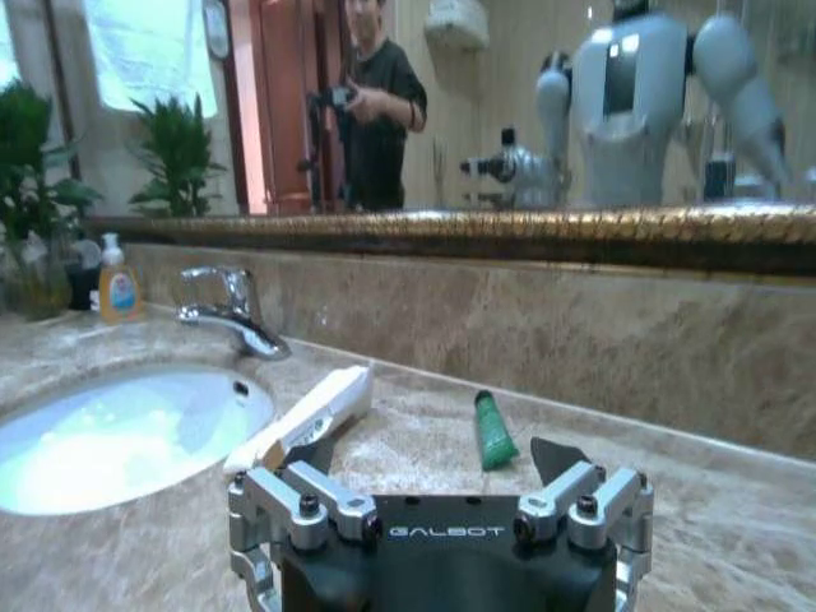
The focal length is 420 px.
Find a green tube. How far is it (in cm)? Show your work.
Position in the image: (492, 430)
Edge pixels: (489, 391), (501, 467)
Span in pixels = sqrt((501 - 489)^2 + (467 - 391)^2) = 77 px
Physical span: about 8.0 cm
Depth = focal length * physical span / span in pixels = 420 * 8.0 / 77 = 43.6 cm
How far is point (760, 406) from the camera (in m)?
0.40
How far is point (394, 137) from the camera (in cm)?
183.0
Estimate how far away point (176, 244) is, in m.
1.01
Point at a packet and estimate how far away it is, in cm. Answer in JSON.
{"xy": [305, 415], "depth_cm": 42.6}
